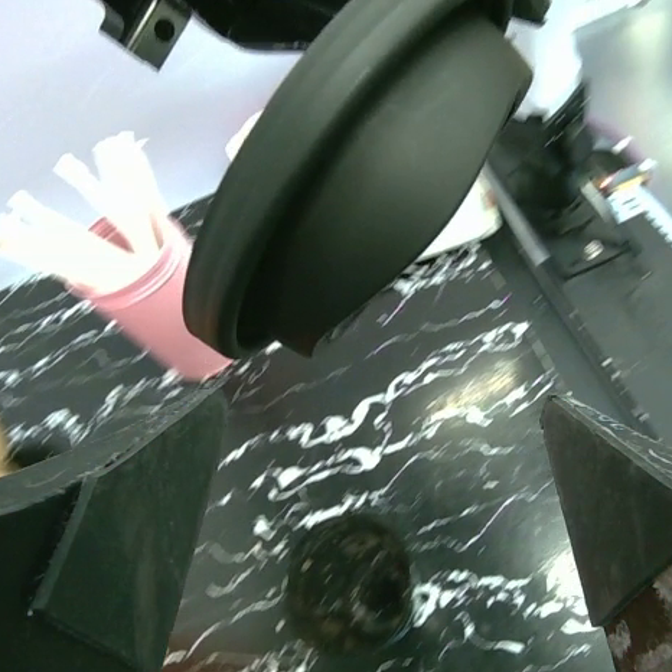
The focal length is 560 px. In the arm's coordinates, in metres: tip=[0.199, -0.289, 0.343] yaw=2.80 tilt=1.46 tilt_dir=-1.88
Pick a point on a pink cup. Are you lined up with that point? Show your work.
Pink cup: at (146, 309)
Spot straight below the gripper: (509, 604)
Error right in the image ≈ -0.276 m
Error up in the image ≈ 0.228 m
Image right, in the arm's axes = (cos(yaw), sin(yaw)) = (cos(2.80), sin(2.80)) = (-0.942, 0.335)
Image up, in the arm's axes = (-sin(yaw), cos(yaw)) = (-0.335, -0.942)
Move = error right × image right + error up × image up = -0.276 × (-0.942, 0.335) + 0.228 × (-0.335, -0.942) = (0.184, -0.307) m
Goal = tip + move = (0.199, -0.289) + (0.184, -0.307) = (0.383, -0.596) m
Length of the move = √(0.184² + (-0.307)²) = 0.358 m
Lined up (within 0.02 m)? 0.358 ≥ 0.02, so no
